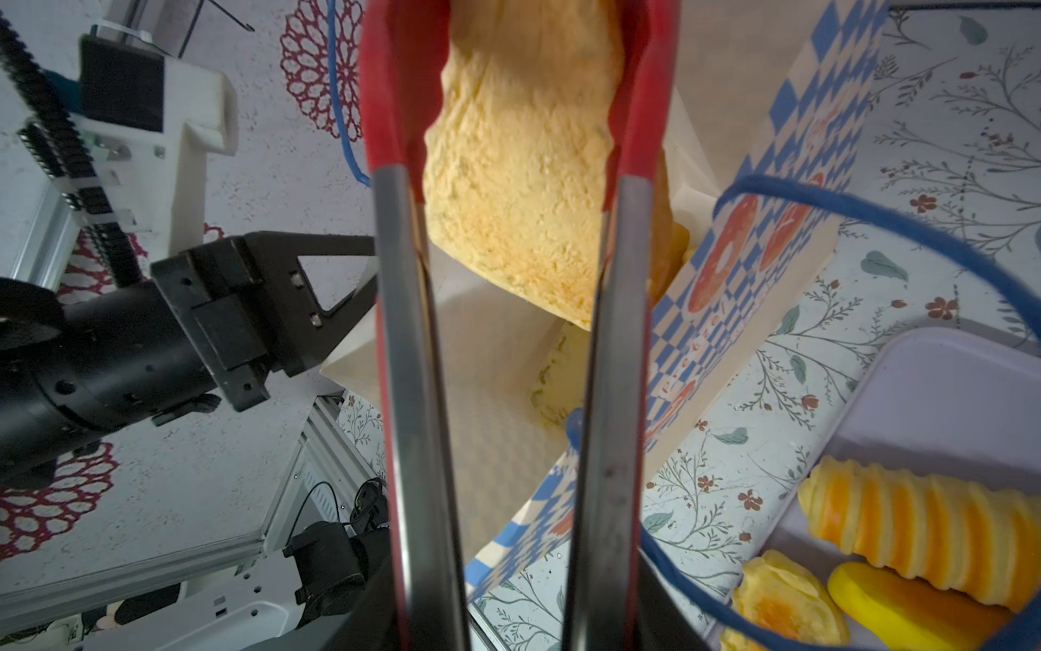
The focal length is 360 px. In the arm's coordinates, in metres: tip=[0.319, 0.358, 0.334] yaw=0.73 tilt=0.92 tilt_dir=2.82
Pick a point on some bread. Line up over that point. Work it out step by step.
Bread: at (916, 509)
Going straight down, the gripper lands at: (696, 457)
Offset right in the picture ≈ 0.135 m
Offset up in the picture ≈ -0.025 m
Picture right, in the arm's axes = (cos(yaw), sin(yaw)) = (cos(0.73), sin(0.73)) = (0.745, 0.667)
Picture up, in the arm's axes = (-sin(yaw), cos(yaw)) = (-0.667, 0.745)
Move = offset right × picture right + offset up × picture up = 0.135 × (0.745, 0.667) + (-0.025) × (-0.667, 0.745) = (0.117, 0.071) m
Target = tip + move = (0.319, 0.358) + (0.117, 0.071) = (0.436, 0.429) m
Distance to move = √(0.117² + 0.071²) = 0.137 m
Lined up already (within 0.02 m)? 0.137 ≥ 0.02, so no
